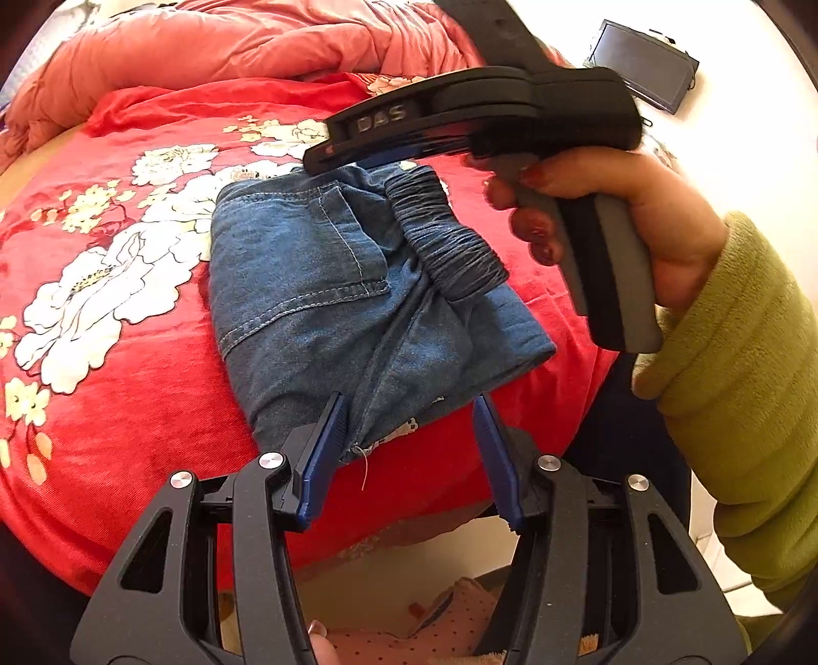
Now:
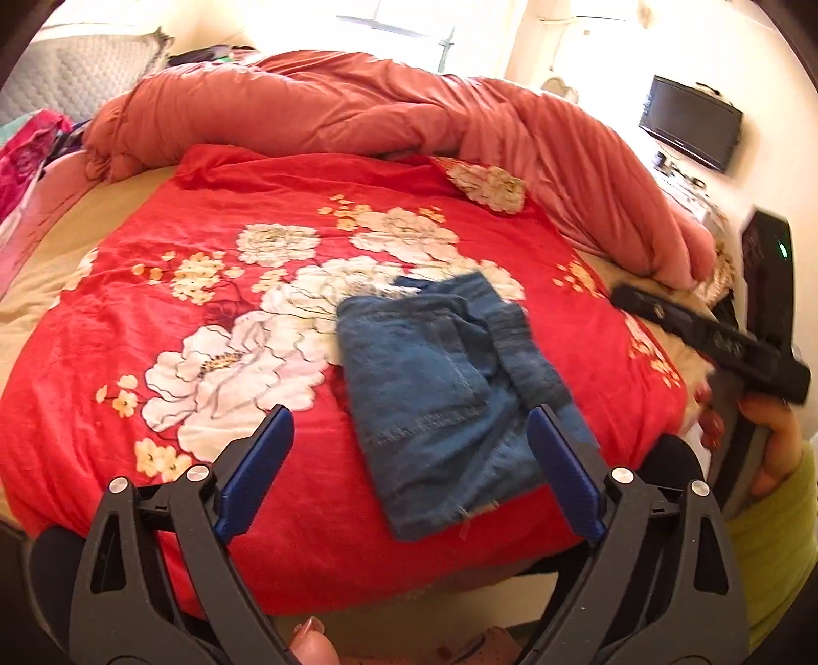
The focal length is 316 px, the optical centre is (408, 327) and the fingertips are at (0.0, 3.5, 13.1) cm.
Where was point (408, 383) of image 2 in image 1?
[276, 260]
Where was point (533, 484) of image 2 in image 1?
[461, 397]
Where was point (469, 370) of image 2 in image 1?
[359, 240]
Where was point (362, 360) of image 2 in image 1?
[225, 242]
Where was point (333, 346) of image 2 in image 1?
[208, 242]
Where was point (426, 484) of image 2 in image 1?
[296, 401]
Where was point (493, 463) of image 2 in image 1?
[392, 372]
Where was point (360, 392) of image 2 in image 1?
[218, 279]
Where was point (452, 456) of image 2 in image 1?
[333, 356]
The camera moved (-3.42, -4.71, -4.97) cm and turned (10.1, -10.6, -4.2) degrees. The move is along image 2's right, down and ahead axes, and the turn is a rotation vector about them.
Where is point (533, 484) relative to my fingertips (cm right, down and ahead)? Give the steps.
Same point in image 1: (461, 397)
Lens distortion: too large to triangulate
Estimated depth ≈ 18.6 cm
Right of the camera ≈ 8.7 cm
Down from the camera ≈ 10.9 cm
From the fingertips = (right, down, depth) - fingertips = (8.7, 10.9, 18.6) - (0.0, 3.5, 13.1) = (8.7, 7.4, 5.5) cm
If I closed now, would that point be between the fingertips? no
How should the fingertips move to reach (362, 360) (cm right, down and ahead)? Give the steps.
Same point in image 1: (225, 242)
Lens distortion: too large to triangulate
Estimated depth ≈ 21.7 cm
Right of the camera = (x - centre x) × depth / focal length = (362 - 408) × 21.7 / 316 = -3.2 cm
Down from the camera = (y - centre y) × depth / focal length = (360 - 327) × 21.7 / 316 = 2.3 cm
From the fingertips = (right, down, depth) - fingertips = (-3.2, 2.3, 21.7) - (0.0, 3.5, 13.1) = (-3.2, -1.2, 8.6) cm
If I closed now, would that point be between the fingertips? no
